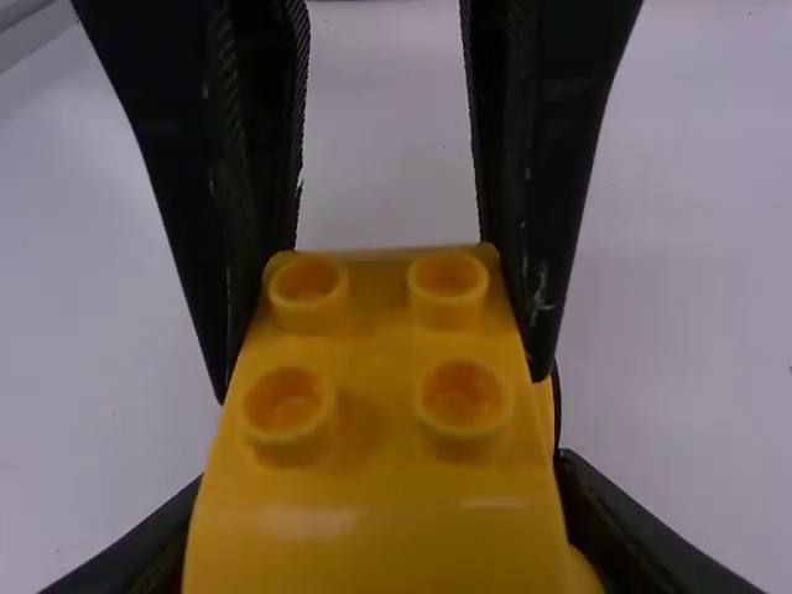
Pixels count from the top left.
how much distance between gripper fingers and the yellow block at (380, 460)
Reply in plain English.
2 inches, roughly.

